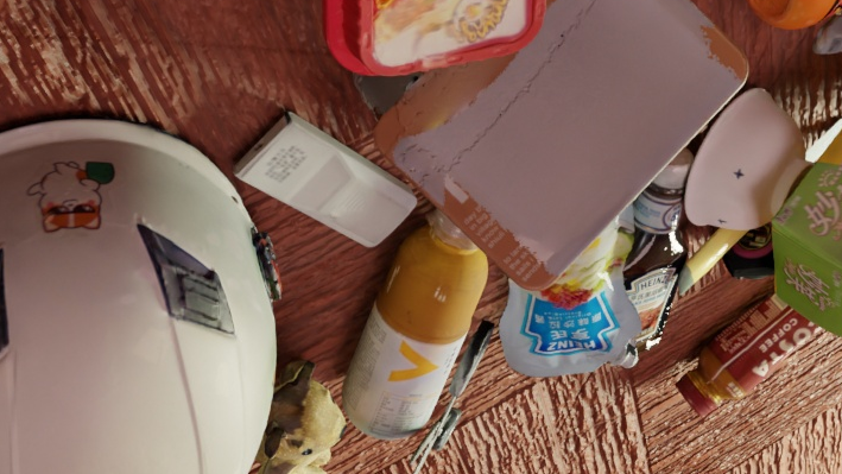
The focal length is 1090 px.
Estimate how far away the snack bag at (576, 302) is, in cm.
81.5
